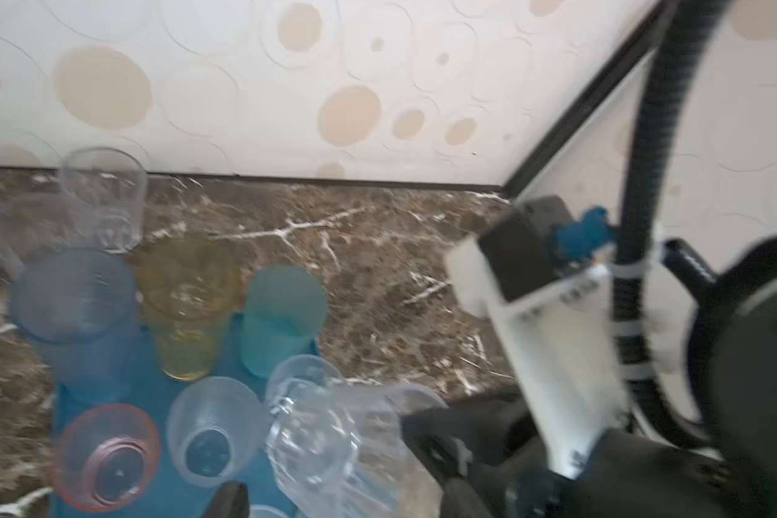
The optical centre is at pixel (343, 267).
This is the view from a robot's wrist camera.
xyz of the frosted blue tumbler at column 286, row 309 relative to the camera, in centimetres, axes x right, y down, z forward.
(-5.8, 3.6, 43.9)
